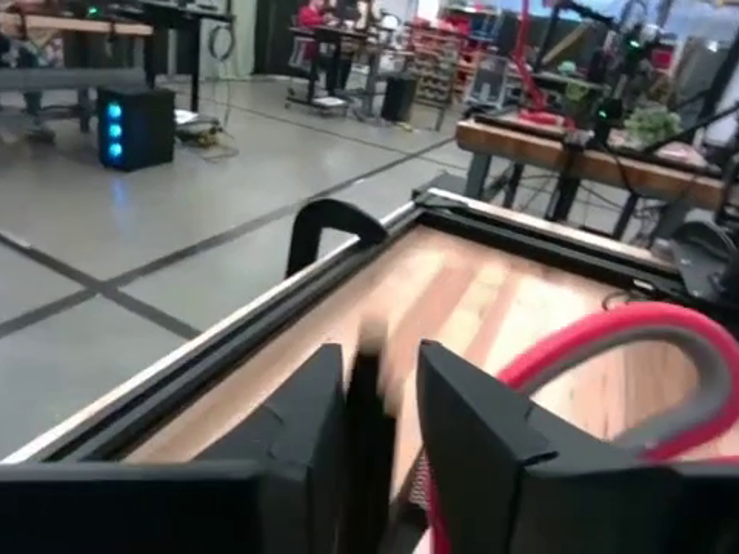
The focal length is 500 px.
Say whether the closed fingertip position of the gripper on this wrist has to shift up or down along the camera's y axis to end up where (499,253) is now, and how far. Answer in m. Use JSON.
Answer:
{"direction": "up", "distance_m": 0.048}

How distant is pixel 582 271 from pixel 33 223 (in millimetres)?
2415

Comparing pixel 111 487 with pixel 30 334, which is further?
pixel 30 334

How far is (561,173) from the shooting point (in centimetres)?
151.6

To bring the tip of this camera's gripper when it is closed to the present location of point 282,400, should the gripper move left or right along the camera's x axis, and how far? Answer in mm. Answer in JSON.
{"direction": "left", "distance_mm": 17}

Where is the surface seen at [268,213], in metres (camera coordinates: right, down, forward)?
(-0.572, -0.361, 2.799)

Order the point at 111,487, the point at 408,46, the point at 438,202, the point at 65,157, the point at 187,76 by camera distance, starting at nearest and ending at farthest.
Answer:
1. the point at 111,487
2. the point at 438,202
3. the point at 65,157
4. the point at 187,76
5. the point at 408,46

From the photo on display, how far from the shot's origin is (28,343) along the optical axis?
58.60 inches

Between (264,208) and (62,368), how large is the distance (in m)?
1.612

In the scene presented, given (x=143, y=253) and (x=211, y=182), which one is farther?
(x=211, y=182)

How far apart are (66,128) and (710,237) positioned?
4077 millimetres

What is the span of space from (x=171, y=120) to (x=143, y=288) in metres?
1.724

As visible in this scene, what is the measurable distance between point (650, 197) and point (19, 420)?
5.895ft

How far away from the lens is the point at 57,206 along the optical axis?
2.390 metres

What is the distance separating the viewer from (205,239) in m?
2.367

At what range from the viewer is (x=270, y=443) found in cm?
6.2

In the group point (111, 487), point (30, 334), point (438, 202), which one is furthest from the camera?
point (30, 334)

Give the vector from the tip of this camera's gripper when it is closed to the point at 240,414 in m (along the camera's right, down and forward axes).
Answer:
(-0.080, 0.061, 0.178)

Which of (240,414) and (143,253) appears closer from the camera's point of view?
(240,414)

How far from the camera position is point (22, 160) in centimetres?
285.4

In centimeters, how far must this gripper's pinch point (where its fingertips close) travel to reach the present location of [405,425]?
21.1

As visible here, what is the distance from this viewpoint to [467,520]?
0.242 ft

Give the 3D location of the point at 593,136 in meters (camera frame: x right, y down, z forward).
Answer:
(0.681, -0.429, 1.554)

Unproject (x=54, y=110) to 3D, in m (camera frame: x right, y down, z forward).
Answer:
(-2.077, -1.103, 3.162)

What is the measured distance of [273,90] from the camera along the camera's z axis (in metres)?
6.017

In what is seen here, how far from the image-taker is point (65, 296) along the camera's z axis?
5.731 feet

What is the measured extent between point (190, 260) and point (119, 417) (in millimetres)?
2008
